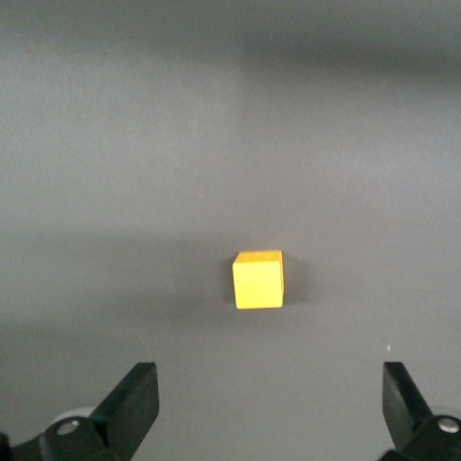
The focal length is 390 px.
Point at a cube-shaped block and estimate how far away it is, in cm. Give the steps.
Position in the image: (257, 270)
Endpoints: (234, 280), (282, 278)
Size in pixels = √((282 − 234)² + (280 − 278)²) = 48 px
Actual size ≈ 5.1 cm
Depth = focal length × actual size / size in pixels = 390 × 5.1 / 48 = 41.4 cm
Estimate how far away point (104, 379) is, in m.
0.488
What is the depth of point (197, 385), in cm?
48.9
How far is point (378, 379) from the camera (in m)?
0.483
